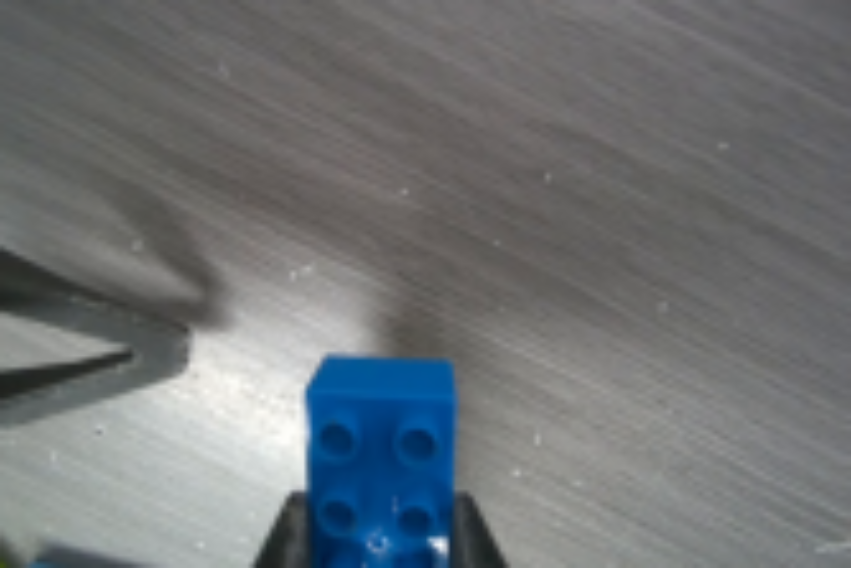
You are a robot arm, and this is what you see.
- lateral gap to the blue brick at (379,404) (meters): 0.010 left
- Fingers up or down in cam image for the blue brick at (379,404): up
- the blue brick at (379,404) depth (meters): 0.080
